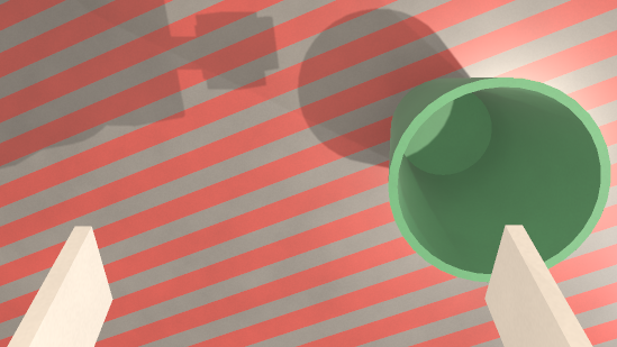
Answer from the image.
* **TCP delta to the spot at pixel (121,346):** left 3.7 inches, down 6.6 inches, forward 3.7 inches
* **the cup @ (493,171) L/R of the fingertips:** right
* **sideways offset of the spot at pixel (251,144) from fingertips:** left 0.9 inches
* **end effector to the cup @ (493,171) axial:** 4.0 inches
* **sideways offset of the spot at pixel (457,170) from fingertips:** right 3.0 inches
